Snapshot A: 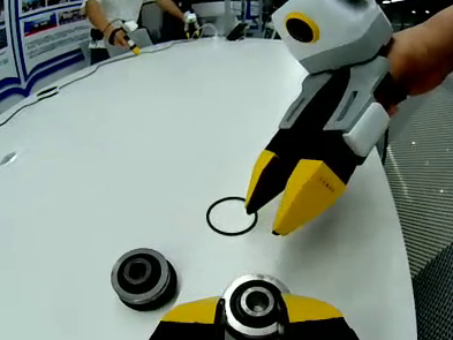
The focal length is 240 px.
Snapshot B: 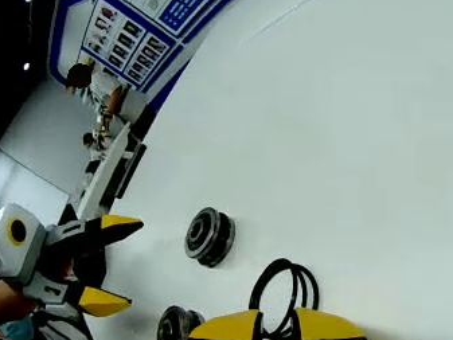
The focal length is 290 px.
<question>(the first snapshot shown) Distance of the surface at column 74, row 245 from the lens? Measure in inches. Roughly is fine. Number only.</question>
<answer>7</answer>
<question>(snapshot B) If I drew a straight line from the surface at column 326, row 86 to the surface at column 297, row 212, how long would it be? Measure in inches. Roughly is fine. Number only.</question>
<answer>4</answer>
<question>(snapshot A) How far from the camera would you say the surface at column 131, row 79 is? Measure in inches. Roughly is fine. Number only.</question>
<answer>25</answer>
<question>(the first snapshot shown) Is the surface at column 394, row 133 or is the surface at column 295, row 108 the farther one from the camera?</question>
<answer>surface at column 394, row 133</answer>
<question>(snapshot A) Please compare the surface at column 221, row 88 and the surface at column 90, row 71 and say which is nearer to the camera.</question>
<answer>surface at column 221, row 88</answer>
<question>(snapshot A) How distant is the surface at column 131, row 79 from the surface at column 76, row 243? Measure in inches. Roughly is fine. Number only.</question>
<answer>23</answer>
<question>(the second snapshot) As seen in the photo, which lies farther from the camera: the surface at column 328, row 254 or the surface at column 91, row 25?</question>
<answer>surface at column 91, row 25</answer>
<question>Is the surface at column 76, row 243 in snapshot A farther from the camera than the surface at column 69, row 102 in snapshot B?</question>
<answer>no</answer>
